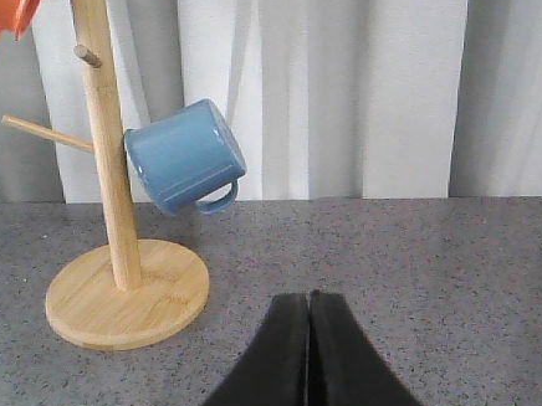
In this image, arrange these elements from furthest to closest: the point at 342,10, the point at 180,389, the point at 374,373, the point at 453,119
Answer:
the point at 453,119, the point at 342,10, the point at 180,389, the point at 374,373

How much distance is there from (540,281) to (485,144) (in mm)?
170

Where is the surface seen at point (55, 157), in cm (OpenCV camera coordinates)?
(-23.3, -5.0, 68.0)

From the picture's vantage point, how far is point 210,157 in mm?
452

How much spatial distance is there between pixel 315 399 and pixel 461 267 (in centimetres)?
49.7

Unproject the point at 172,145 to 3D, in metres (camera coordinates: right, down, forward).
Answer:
(-0.071, -0.041, 0.447)

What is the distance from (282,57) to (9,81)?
0.924 ft

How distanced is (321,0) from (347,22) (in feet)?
0.117

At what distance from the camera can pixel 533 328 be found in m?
0.493

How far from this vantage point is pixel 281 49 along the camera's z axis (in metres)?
0.581

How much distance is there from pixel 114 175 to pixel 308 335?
1.310 ft

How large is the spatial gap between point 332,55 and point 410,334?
27.8 centimetres

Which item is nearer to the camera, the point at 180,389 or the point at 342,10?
the point at 180,389

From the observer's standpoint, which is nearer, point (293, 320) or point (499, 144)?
point (293, 320)

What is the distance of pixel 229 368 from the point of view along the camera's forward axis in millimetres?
463

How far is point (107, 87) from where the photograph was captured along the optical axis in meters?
0.436

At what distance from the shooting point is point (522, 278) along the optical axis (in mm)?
546

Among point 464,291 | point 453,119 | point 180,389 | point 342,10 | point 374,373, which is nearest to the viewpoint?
point 374,373

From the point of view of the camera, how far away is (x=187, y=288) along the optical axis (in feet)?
1.723

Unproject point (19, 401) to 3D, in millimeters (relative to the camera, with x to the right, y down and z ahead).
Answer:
(-173, 137, 440)

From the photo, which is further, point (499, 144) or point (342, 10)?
point (499, 144)

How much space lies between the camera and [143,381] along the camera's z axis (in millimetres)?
453

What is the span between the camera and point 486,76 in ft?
1.995
